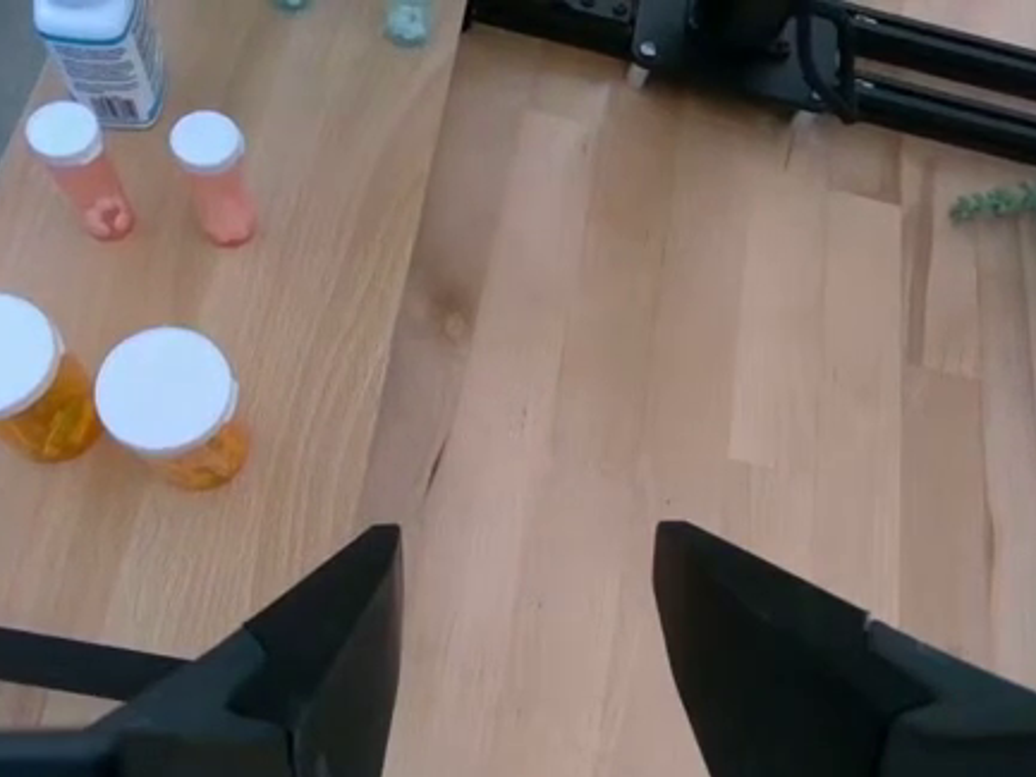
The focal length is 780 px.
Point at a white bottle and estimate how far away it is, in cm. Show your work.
Position in the image: (116, 60)
Endpoints: (56, 64), (161, 64)
Apparent size = 161 − 56 = 105 px
Actual size ≈ 4.3 cm
Depth = focal length × actual size / apparent size = 780 × 4.3 / 105 = 31.9 cm
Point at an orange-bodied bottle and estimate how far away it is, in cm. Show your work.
Position in the image: (63, 132)
Endpoints: (45, 106), (130, 231)
Apparent size = √((130 − 45)² + (231 − 106)²) = 151 px
Actual size ≈ 6.2 cm
Depth = focal length × actual size / apparent size = 780 × 6.2 / 151 = 32.0 cm
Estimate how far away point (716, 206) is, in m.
0.453
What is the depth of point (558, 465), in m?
0.387
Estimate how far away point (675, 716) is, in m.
0.351
